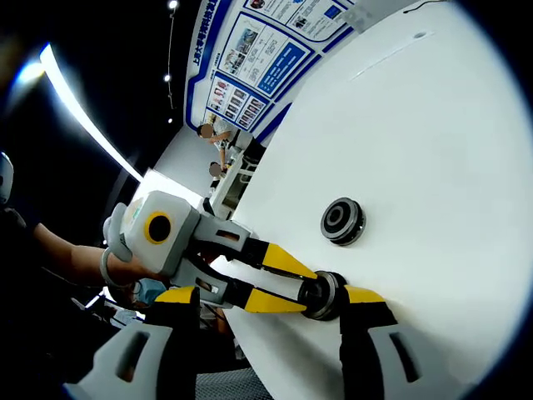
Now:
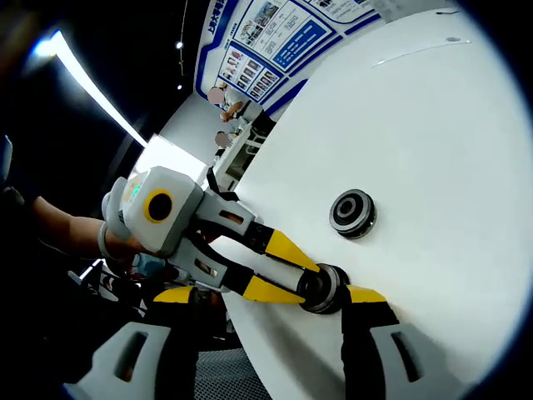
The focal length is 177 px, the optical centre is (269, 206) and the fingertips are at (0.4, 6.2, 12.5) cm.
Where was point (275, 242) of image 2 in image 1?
[271, 255]
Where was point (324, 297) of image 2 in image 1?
[324, 303]
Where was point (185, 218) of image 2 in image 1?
[184, 239]
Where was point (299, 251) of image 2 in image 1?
[295, 260]
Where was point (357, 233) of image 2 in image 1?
[348, 239]
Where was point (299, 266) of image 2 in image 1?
[297, 275]
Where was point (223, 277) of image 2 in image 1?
[224, 292]
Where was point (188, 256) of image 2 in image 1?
[189, 275]
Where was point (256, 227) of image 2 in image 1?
[252, 242]
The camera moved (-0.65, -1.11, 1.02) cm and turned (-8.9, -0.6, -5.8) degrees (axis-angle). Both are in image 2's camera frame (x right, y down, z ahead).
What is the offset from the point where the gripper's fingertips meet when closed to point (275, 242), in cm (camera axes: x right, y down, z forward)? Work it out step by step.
In image 1: (271, 255)
Lens distortion: small
Corrected for the turn = (271, 255) rotated by (8.9, 0.6, 5.8) degrees = (269, 226)
Shift in y = 226 - 242 = -16 px
Pixels from centre = 226 - 206 = 20 px
Depth = (focal length · move down - pixels from centre · move ahead) / shift = (177 · (-1.11) - 20 · 1.02) / (-16) = (-196.47 - 20.4) / (-16) = -216.87 / (-16) = 13.6 cm
Right of the camera = (x - centre x) · depth / focal length = (275 - 269) · 13.6 / 177 = 0.5 cm
Down from the camera = (y - centre y) · depth / focal length = (242 - 206) · 13.6 / 177 = 2.8 cm
From the fingertips = (right, down, depth) - fingertips = (0.5, 2.8, 13.6) - (0.4, 6.2, 12.5) = (0.1, -3.4, 1.1) cm
Would closing now pinch that exact spot? no
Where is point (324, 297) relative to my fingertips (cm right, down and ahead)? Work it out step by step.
In image 1: (324, 303)
Lens distortion: large, but it mostly cancels out here
Corrected for the turn = (324, 303) rotated by (8.9, 0.6, 5.8) degrees = (314, 275)
Shift in y = 275 - 297 = -22 px
Pixels from centre = 275 - 206 = 69 px
Depth = (focal length · move down - pixels from centre · move ahead) / shift = (177 · (-1.11) - 69 · 1.02) / (-22) = (-196.47 - 70.38) / (-22) = -266.85 / (-22) = 12.1 cm
Right of the camera ≈ 4.3 cm
Down from the camera ≈ 7.2 cm
From the fingertips = (right, down, depth) - fingertips = (4.3, 7.2, 12.1) - (0.4, 6.2, 12.5) = (3.9, 1.0, -0.4) cm
Would closing now pinch that exact spot? maybe
